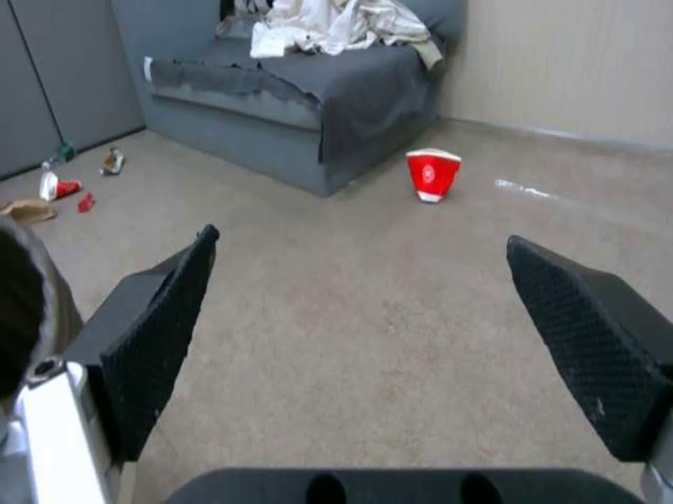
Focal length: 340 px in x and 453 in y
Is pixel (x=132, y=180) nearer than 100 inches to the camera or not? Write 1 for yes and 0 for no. 1
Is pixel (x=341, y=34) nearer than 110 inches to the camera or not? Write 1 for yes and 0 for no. 1
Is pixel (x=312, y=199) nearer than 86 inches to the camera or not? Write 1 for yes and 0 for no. 1
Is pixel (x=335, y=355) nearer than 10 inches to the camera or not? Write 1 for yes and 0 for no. 0
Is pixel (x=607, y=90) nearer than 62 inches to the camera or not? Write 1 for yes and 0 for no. 1
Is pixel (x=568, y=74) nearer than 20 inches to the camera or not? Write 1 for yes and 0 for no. 0
